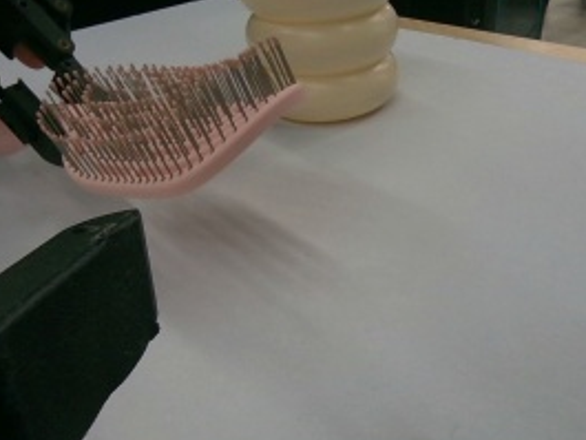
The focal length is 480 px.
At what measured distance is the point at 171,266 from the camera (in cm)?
22.6

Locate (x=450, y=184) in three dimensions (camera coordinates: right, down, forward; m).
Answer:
(0.084, -0.019, 0.249)

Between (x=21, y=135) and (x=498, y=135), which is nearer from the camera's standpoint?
(x=21, y=135)

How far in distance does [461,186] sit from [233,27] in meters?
0.40

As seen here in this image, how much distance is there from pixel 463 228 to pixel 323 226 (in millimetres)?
66

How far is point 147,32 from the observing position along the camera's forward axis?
1.893 feet

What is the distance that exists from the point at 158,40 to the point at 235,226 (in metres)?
0.38

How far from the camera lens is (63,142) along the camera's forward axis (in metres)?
0.22

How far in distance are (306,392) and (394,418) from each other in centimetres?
3.1

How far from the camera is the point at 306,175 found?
0.906 feet

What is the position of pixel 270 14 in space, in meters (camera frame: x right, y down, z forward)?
(-0.012, -0.124, 0.298)

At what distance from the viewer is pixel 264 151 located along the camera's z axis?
30.6cm

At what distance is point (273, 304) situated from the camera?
19.7 centimetres

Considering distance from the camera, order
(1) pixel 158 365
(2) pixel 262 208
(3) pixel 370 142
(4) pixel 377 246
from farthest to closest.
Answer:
(3) pixel 370 142
(2) pixel 262 208
(4) pixel 377 246
(1) pixel 158 365

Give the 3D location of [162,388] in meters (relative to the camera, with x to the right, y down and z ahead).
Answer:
(-0.044, 0.058, 0.171)

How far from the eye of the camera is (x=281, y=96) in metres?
0.18

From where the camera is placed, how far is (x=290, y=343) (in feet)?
0.59

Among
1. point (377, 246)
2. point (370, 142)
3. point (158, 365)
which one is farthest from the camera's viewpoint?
point (370, 142)

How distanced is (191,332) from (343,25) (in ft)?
0.66

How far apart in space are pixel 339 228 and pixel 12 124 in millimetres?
160

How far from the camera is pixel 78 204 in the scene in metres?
0.28

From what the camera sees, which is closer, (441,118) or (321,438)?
(321,438)

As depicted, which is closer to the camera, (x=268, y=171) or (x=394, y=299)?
(x=394, y=299)
